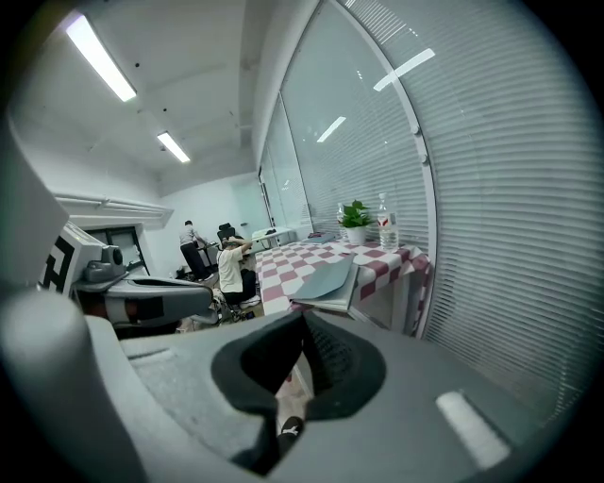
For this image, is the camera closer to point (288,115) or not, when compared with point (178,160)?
yes
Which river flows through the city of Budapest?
The Danube
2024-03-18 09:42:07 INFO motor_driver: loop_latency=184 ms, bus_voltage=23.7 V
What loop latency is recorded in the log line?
The recorded loop latency is 184 ms.
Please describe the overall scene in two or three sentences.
The photograph shows an indoor room through a wide-angle lens, with grey mechanical parts in the foreground. A table with a checkered covering holds a potted plant and a bottle, beside a glass partition with blinds. Two people are visible in the background beneath bright ceiling lights.
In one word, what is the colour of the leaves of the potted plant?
Green
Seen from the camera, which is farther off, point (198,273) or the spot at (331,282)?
point (198,273)
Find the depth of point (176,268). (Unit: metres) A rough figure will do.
around 3.4 m
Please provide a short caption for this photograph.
Wide-angle robot view of an office
